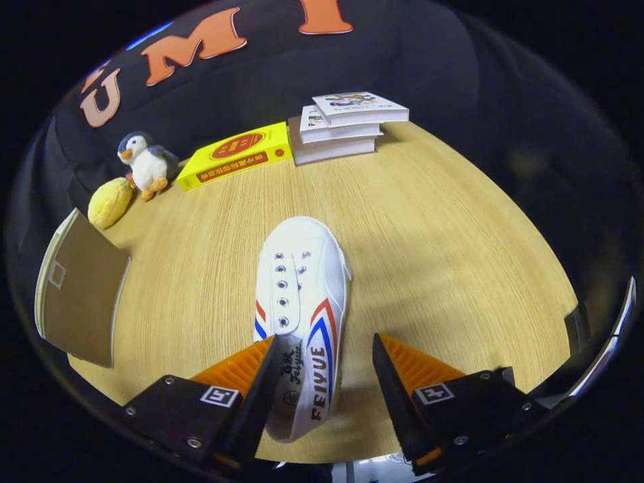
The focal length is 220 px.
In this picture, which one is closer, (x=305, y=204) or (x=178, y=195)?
(x=305, y=204)

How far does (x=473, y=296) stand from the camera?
181 mm

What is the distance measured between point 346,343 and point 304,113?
54.1 centimetres

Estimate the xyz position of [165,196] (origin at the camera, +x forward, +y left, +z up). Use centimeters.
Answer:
(44.5, 39.6, 13.6)

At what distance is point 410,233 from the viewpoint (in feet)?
0.825

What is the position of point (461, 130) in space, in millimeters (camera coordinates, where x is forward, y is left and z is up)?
(623, -538, 505)

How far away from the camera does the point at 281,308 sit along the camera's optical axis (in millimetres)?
160

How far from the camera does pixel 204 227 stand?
1.071 feet

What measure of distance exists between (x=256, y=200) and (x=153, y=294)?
23.9 cm

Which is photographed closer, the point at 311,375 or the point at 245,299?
the point at 311,375

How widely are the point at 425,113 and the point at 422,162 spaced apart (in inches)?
18.63

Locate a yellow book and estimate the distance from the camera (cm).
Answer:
(235, 155), 40.7 cm

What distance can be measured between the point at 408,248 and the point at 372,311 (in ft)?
0.306

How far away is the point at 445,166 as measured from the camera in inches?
13.17

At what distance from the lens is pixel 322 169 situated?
0.376 m

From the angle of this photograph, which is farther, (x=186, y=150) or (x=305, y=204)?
(x=186, y=150)

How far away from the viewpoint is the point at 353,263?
9.32 inches

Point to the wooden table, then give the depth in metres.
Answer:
(439, 241), 0.235 metres

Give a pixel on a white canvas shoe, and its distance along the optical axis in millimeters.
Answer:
[302,295], 167 millimeters

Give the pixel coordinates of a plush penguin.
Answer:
(143, 164)

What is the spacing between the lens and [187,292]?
246 mm

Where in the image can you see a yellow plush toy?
[109,202]
